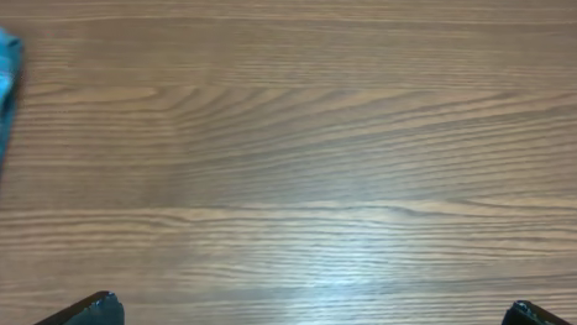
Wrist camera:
| distance between the counter seen at (x=350, y=135) and the spot at (x=281, y=75) | 94 millimeters |
| the spot at (x=552, y=210) depth | 362 millimeters |
| farther item, the spot at (x=127, y=87) vs the spot at (x=332, y=277) | the spot at (x=127, y=87) |
| d(the spot at (x=552, y=210), the spot at (x=345, y=116)) | 217 millimeters |
